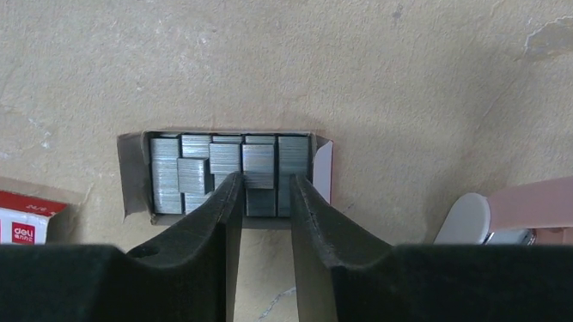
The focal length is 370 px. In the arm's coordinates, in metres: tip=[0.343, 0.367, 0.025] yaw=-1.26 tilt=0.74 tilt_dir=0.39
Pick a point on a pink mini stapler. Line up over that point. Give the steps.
Pink mini stapler: at (567, 209)
Spot straight below the gripper: (266, 179)
Offset right in the picture ≈ 0.089 m
Offset up in the picture ≈ 0.004 m
Picture right, in the arm's axes = (cos(yaw), sin(yaw)) = (cos(-1.26), sin(-1.26)) = (0.306, -0.952)
Picture up, in the arm's axes = (-sin(yaw), cos(yaw)) = (0.952, 0.306)
Move = offset right · picture right + offset up · picture up = 0.089 · (0.306, -0.952) + 0.004 · (0.952, 0.306) = (0.031, -0.084) m
Target = tip + move = (0.343, 0.367) + (0.031, -0.084) = (0.374, 0.283) m
Distance to move = √(0.031² + (-0.084)²) = 0.090 m
Already lined up (within 0.02 m)? 0.090 ≥ 0.02, so no
